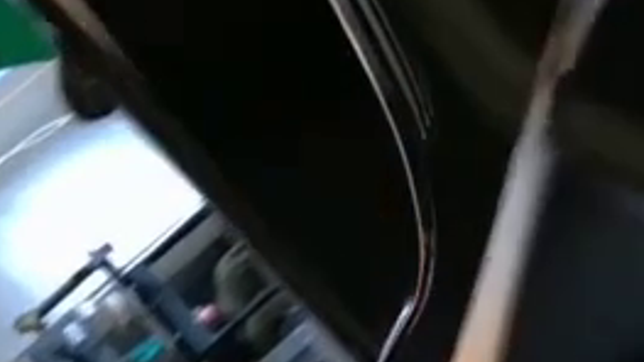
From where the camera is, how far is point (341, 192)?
0.533ft

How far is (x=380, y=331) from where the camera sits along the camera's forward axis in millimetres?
166

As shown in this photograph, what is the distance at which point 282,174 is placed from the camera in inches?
6.34

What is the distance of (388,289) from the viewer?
165mm

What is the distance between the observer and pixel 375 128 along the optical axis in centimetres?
15.8

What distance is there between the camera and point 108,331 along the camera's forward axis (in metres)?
3.709

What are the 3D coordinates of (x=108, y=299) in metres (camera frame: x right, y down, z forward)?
(-1.027, 0.575, 3.753)

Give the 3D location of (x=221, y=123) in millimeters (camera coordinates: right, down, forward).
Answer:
(-20, -11, 156)

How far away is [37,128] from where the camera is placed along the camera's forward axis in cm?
445.3

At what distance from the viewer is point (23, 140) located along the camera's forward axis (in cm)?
442.9

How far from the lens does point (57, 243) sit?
4.200 meters

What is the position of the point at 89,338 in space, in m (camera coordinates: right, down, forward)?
(-1.108, 0.753, 3.686)
